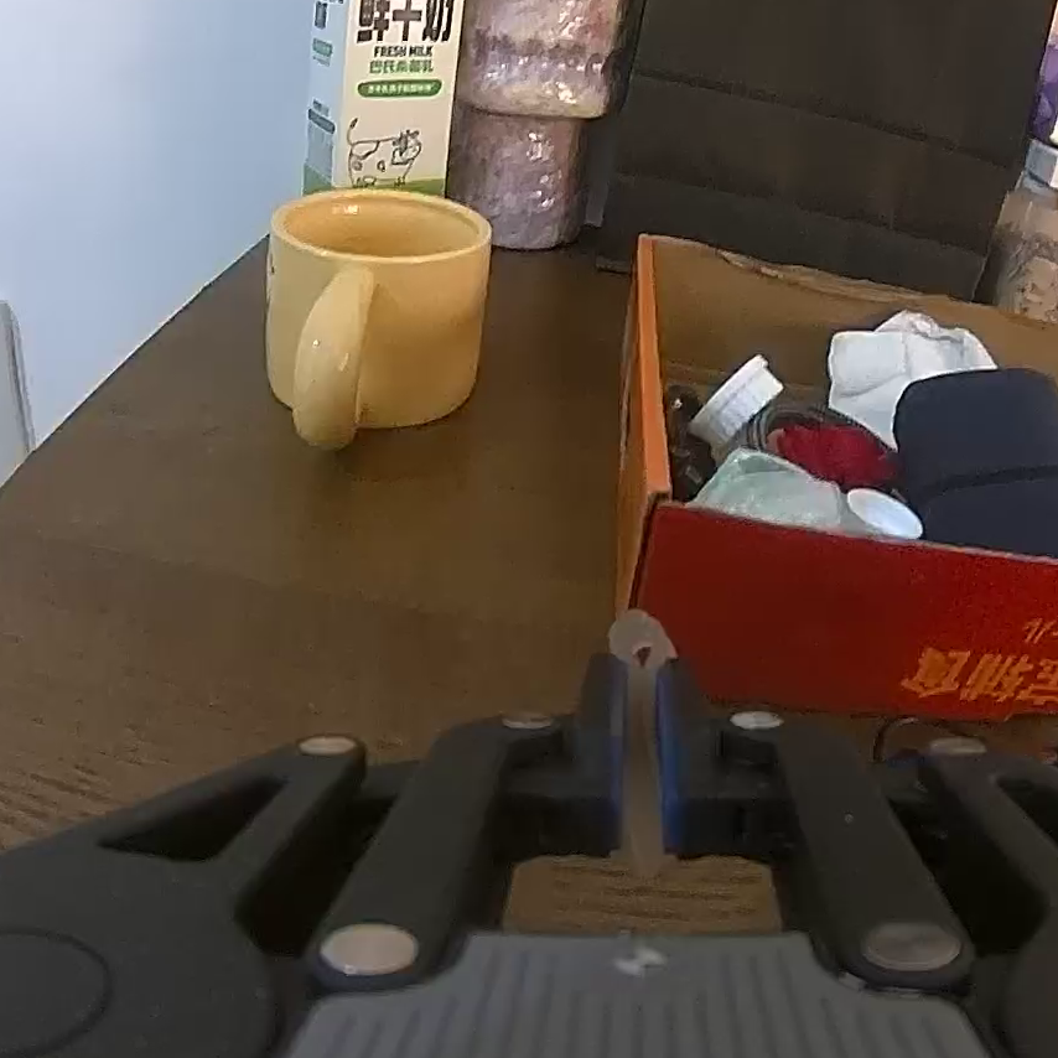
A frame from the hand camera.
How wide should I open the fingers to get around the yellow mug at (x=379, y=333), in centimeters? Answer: 9.4 centimeters wide.
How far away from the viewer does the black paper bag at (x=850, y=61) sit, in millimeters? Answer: About 531 millimeters.
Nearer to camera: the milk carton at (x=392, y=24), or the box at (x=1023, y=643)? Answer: The box is closer.
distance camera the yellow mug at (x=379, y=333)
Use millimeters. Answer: The depth is 351 millimeters.
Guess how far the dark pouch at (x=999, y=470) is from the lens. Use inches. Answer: 12.7 inches.
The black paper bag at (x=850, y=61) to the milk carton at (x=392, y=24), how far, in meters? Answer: 0.278 meters or so.
